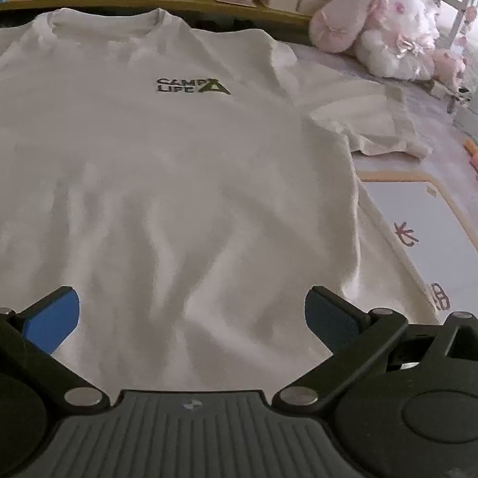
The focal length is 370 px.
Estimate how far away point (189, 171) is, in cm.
28.2
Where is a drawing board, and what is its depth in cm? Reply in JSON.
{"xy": [422, 229], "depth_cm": 28.0}
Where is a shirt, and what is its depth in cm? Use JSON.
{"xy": [103, 170], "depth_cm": 27.2}
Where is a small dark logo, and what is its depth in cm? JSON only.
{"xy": [193, 86], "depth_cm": 37.5}
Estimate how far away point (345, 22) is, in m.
0.484
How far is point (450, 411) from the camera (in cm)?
4.3
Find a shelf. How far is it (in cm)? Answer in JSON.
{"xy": [129, 4], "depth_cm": 49.0}
